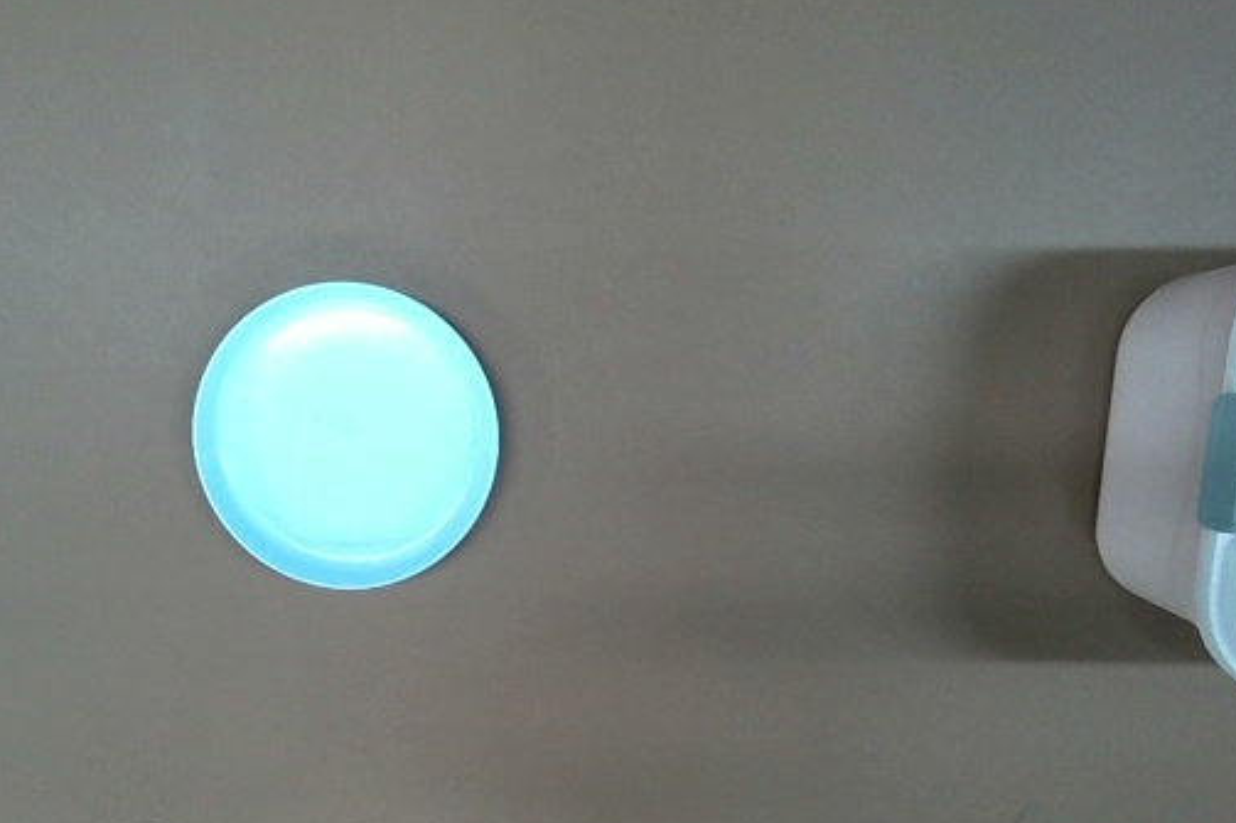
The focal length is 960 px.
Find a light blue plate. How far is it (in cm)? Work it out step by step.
Location: (342, 411)
Opposite edges: (346, 283), (346, 588)
Apparent size = 588 − 283 = 305 px
Actual size ≈ 18.6 cm
Depth = focal length × actual size / apparent size = 960 × 18.6 / 305 = 58.5 cm
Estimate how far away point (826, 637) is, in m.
0.61
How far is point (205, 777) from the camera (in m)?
0.64
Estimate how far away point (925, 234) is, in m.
0.57
